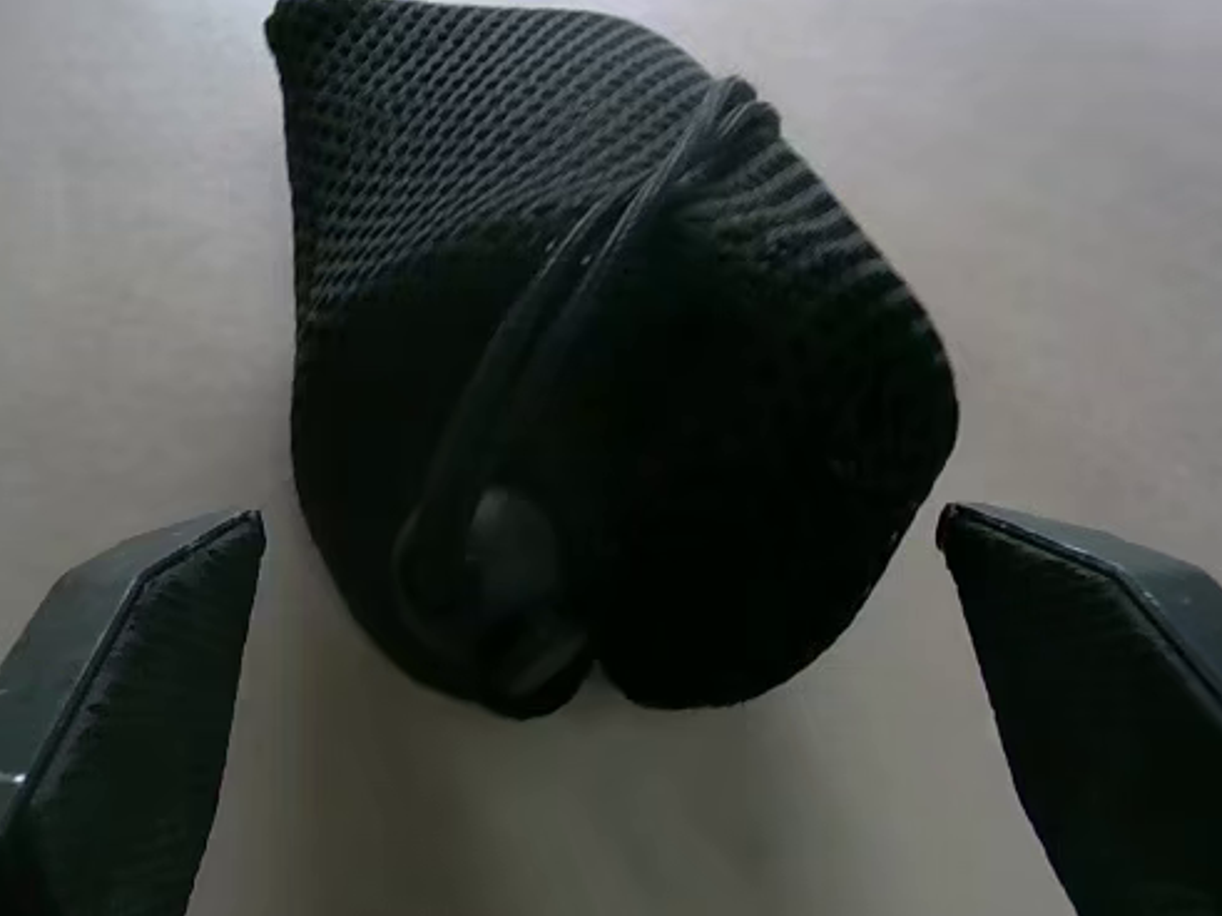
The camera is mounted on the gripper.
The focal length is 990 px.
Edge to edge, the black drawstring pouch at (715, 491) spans 7.1 centimeters.
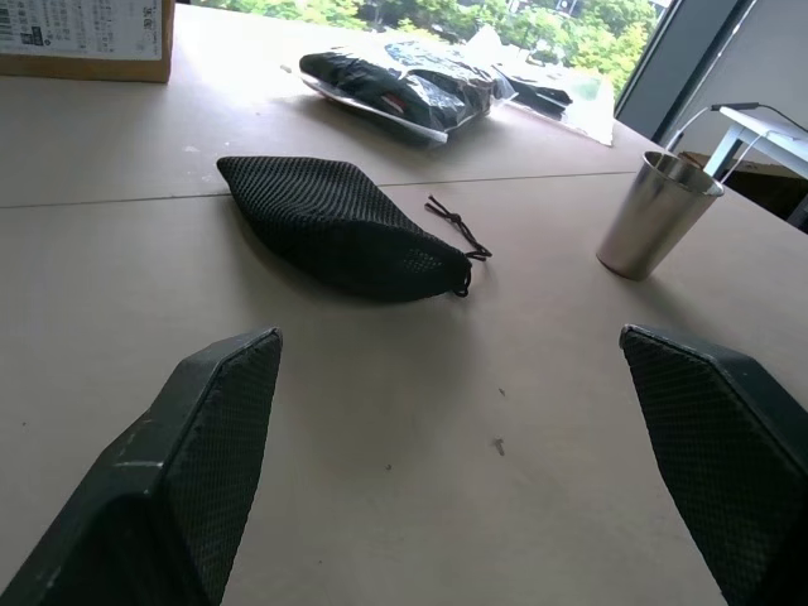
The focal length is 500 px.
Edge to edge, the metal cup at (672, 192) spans 4.7 centimeters.
